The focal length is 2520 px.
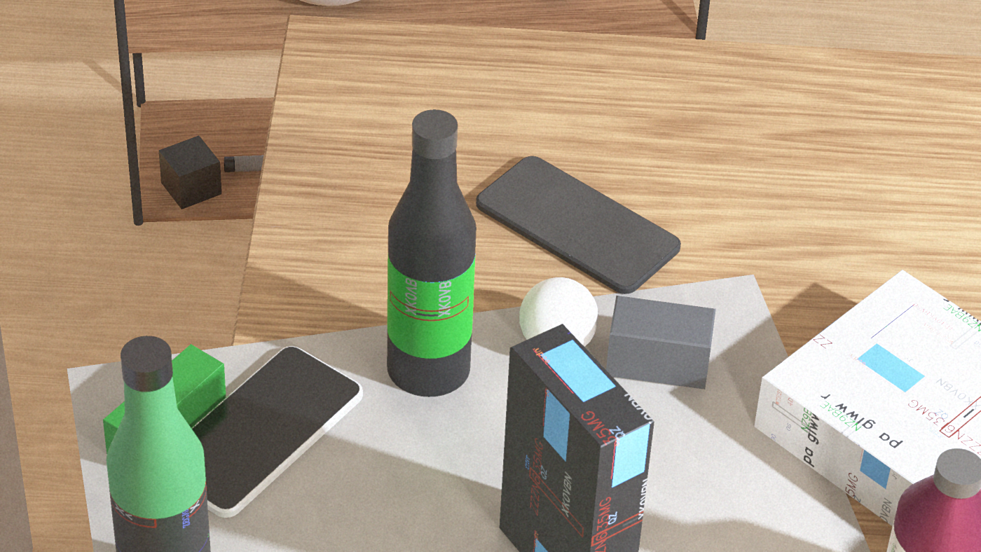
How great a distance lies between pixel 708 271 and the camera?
6.188 feet

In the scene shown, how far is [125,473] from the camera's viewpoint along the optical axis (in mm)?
1533

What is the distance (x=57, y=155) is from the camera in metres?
3.046

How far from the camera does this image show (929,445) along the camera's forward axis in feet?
5.574

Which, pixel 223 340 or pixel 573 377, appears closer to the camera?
pixel 573 377

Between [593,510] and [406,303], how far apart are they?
9.46 inches

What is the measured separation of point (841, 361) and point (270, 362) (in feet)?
1.324

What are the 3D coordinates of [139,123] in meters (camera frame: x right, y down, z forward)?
(-0.431, -0.187, 3.093)

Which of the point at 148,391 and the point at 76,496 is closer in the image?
the point at 148,391

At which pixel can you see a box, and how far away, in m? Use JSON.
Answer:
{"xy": [571, 451], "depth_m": 1.557}

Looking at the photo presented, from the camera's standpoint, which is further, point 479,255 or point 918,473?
point 479,255

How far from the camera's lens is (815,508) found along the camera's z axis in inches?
67.90

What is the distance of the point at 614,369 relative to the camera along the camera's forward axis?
1798mm

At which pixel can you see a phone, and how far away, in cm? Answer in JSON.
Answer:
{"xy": [579, 224], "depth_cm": 190.5}

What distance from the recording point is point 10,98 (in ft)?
10.228

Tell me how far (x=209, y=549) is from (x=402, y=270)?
234mm

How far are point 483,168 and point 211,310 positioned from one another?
3.188ft

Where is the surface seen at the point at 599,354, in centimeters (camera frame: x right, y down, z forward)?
(7.9, 5.7, 182.1)

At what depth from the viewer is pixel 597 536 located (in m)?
1.584
